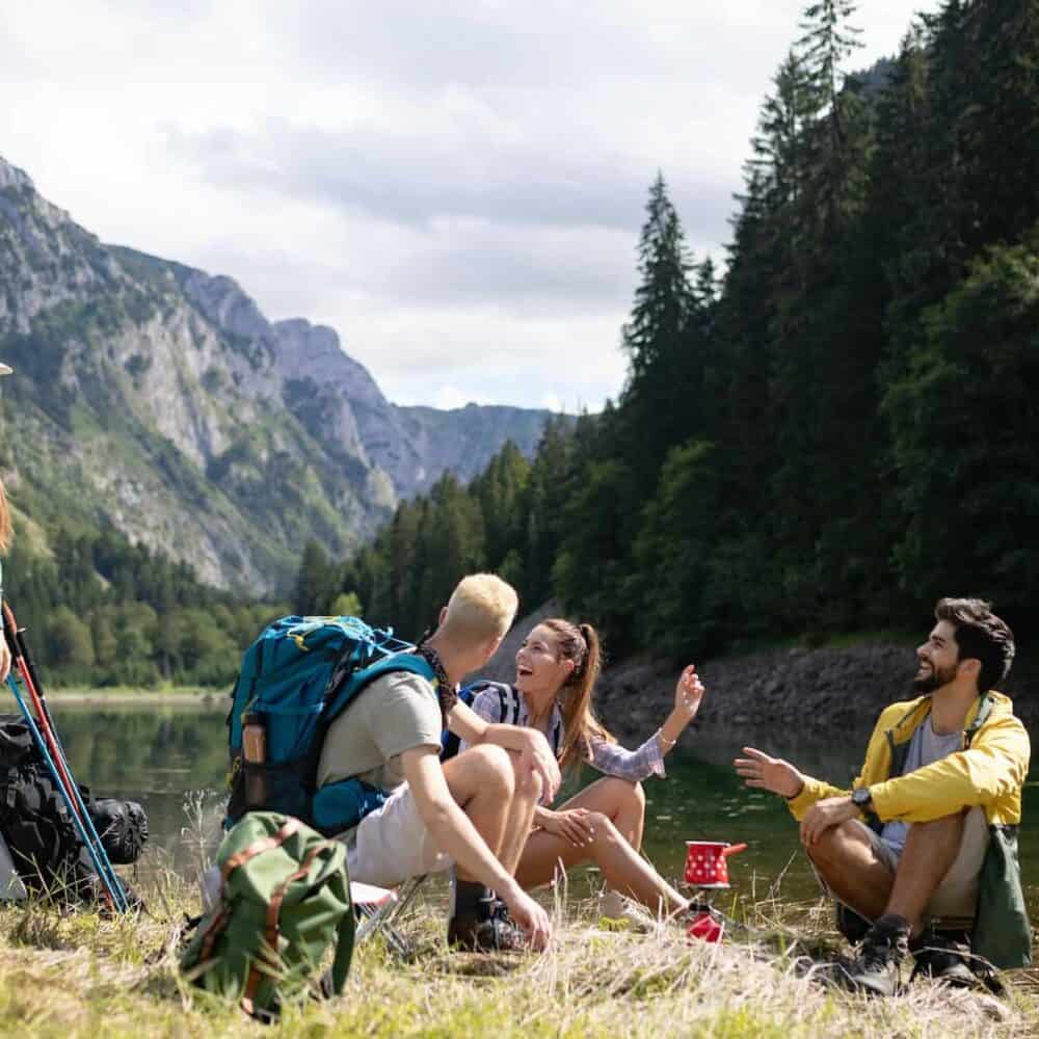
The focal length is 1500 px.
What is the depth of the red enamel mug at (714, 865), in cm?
569.5
